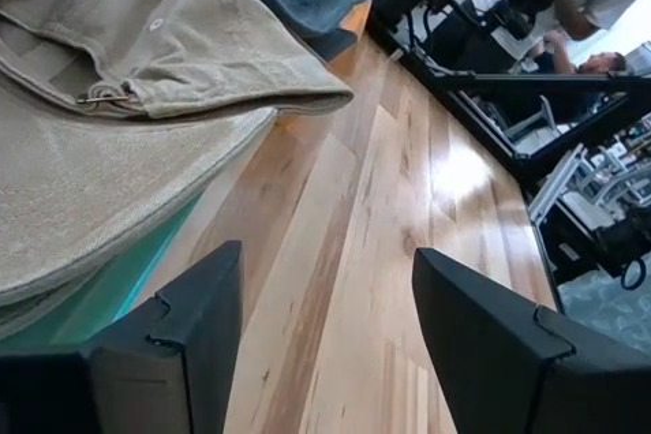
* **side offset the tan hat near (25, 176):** left by 10 cm
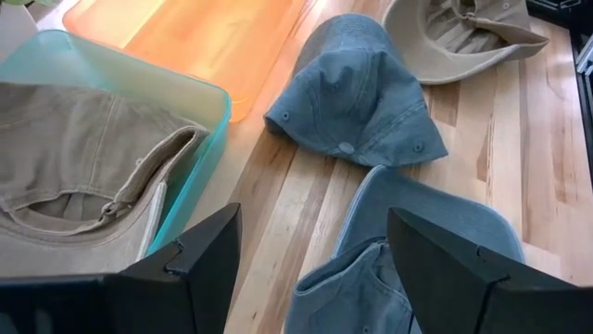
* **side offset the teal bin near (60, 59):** left by 24 cm
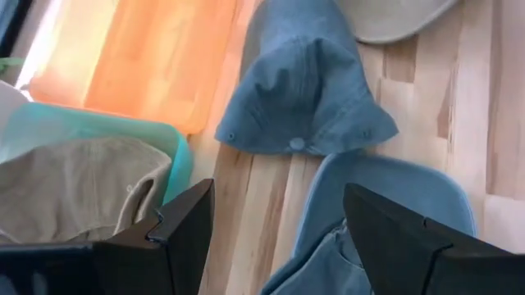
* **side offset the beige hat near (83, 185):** left by 21 cm
